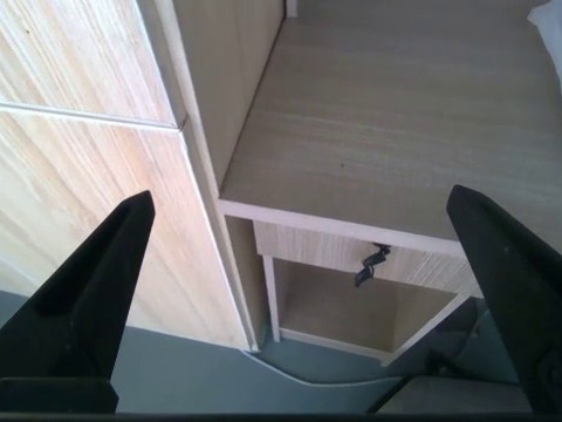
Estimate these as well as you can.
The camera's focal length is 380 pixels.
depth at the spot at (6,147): 35 cm.
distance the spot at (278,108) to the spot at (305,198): 13 cm.
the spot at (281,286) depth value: 77 cm.
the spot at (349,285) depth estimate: 96 cm.
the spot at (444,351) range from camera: 100 cm.
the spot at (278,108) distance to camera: 45 cm.
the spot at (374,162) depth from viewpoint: 42 cm.
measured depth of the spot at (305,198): 39 cm.
